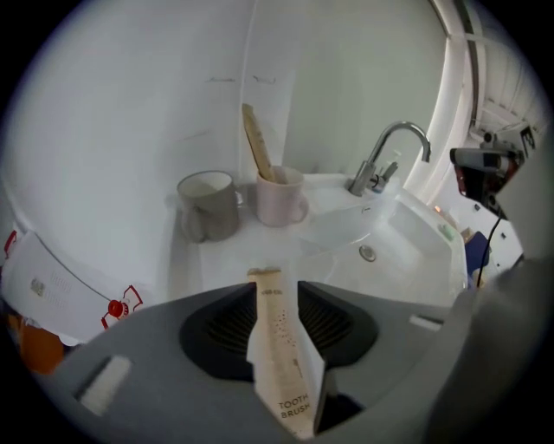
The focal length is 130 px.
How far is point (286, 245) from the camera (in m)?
0.22
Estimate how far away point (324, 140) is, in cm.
43.5
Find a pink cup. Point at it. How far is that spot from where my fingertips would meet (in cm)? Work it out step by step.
Where the fingertips would meet: pixel (287, 281), depth ≈ 11.0 cm
Pink cup: pixel (281, 204), depth ≈ 21.0 cm
Forward = object depth - fingertip depth = 21.0 - 11.0 = 10.0 cm
Right of the fingertips ≈ -0.3 cm
Down from the fingertips ≈ -8.1 cm
Straight-line distance = √(forward² + right² + down²) = √(10.0² + (-0.3)² + (-8.1)²) = 12.9 cm
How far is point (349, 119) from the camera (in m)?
0.40
